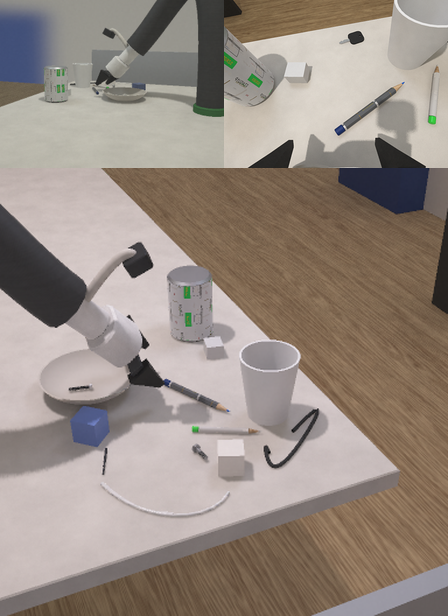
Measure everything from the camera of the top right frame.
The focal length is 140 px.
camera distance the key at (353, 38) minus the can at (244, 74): 8.8 centimetres.
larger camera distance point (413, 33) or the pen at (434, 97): The pen at (434, 97).
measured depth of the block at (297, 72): 22.4 centimetres.
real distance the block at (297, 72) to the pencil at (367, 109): 12.2 centimetres.
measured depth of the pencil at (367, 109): 19.8 centimetres.
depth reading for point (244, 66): 17.7 centimetres.
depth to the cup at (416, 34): 15.5 centimetres.
